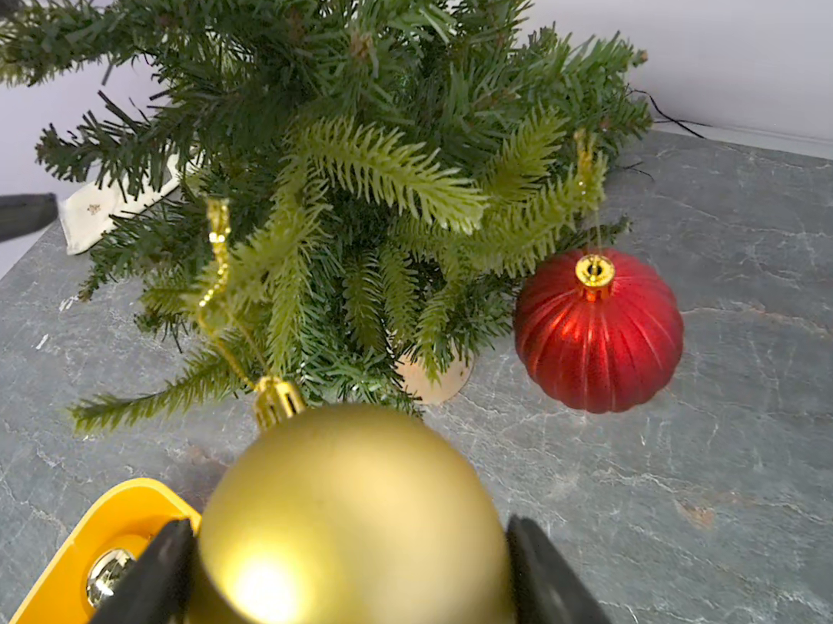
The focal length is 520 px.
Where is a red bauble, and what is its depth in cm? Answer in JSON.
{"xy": [601, 326], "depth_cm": 16.9}
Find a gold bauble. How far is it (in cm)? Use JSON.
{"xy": [350, 598], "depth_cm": 7.0}
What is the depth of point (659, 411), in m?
0.358
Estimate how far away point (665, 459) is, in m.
0.341
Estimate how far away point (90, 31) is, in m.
0.162
